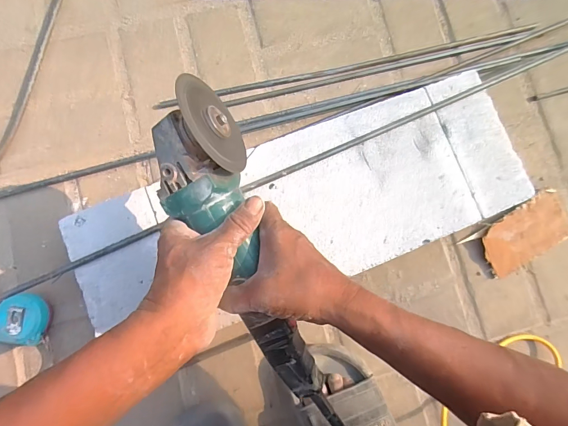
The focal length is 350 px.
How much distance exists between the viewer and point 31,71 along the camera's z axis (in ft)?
1.70

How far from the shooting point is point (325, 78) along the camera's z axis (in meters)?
0.56

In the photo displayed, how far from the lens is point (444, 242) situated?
1.802 feet

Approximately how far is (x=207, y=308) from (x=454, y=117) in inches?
16.65

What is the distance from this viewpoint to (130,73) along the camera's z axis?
0.54 metres

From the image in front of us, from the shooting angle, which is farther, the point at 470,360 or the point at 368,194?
the point at 368,194

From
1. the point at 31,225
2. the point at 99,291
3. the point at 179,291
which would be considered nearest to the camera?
the point at 179,291

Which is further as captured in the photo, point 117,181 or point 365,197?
point 117,181

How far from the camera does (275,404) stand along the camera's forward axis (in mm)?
494

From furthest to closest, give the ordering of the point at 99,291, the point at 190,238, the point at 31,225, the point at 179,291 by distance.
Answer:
the point at 31,225
the point at 99,291
the point at 190,238
the point at 179,291

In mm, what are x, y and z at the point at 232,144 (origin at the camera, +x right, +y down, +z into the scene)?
(-48, -64, 325)

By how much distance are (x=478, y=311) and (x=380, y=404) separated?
0.689ft

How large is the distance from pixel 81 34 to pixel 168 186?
400mm

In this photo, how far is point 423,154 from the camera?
477mm

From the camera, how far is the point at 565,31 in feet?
1.92

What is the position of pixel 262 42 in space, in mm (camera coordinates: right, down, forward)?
(-35, -272, 555)

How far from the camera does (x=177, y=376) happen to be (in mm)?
489

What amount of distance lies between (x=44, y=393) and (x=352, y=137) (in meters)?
0.41

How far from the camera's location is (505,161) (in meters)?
0.49

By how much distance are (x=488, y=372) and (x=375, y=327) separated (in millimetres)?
87

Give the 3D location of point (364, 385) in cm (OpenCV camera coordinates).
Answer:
(10.8, 23.2, 46.9)

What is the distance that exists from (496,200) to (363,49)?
1.015ft

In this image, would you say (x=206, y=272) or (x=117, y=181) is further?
(x=117, y=181)
